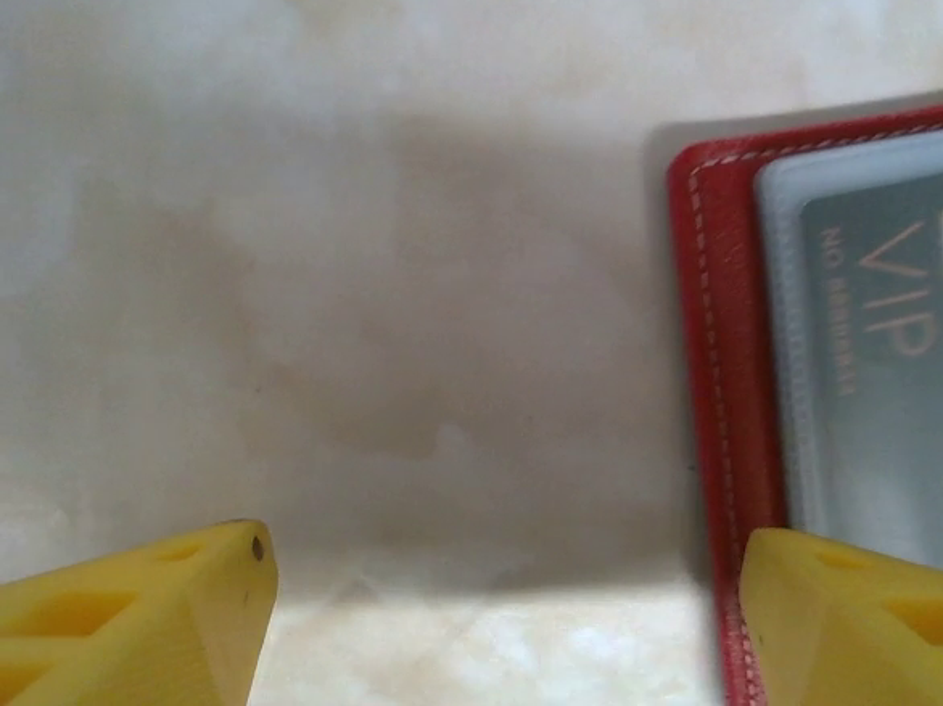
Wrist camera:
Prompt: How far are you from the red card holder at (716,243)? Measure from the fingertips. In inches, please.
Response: 2.3

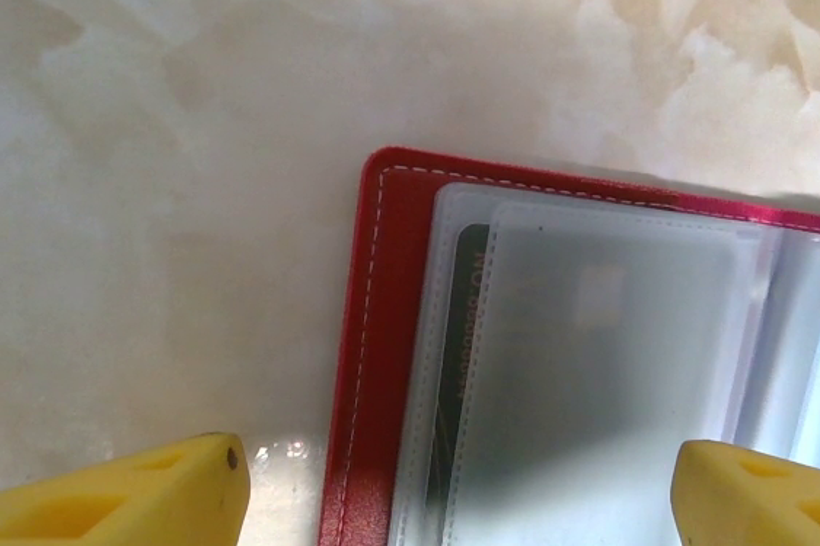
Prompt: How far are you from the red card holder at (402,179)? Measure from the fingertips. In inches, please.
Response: 1.9

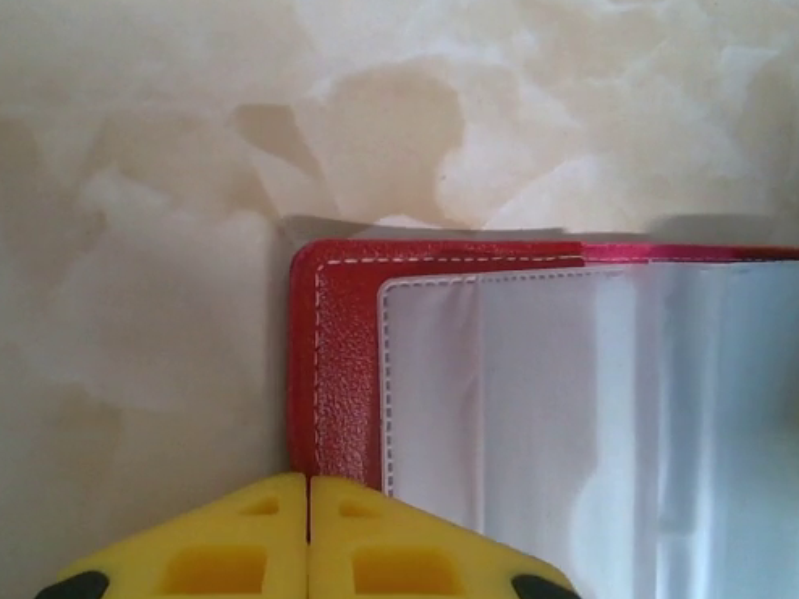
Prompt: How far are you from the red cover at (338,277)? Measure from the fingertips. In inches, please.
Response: 1.4

